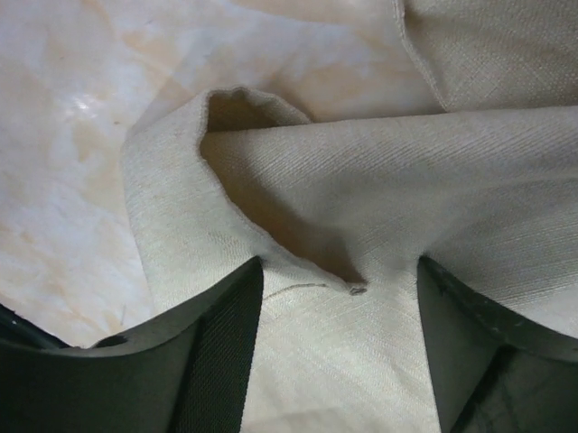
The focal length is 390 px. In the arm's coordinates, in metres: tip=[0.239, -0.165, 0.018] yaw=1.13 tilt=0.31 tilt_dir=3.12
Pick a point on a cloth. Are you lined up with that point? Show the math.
Cloth: pixel (545, 185)
Spot straight below the gripper: (339, 267)
Error right in the image ≈ 0.063 m
Error up in the image ≈ 0.042 m
Image right, in the arm's axes = (cos(yaw), sin(yaw)) = (cos(1.13), sin(1.13)) = (0.427, 0.904)
Image up, in the arm's axes = (-sin(yaw), cos(yaw)) = (-0.904, 0.427)
Move = error right × image right + error up × image up = 0.063 × (0.427, 0.904) + 0.042 × (-0.904, 0.427) = (-0.011, 0.075) m
New position = tip + move = (0.239, -0.165) + (-0.011, 0.075) = (0.228, -0.090) m
Length of the move = √((-0.011)² + 0.075²) = 0.076 m
Lined up (within 0.02 m)? 0.076 ≥ 0.02, so no
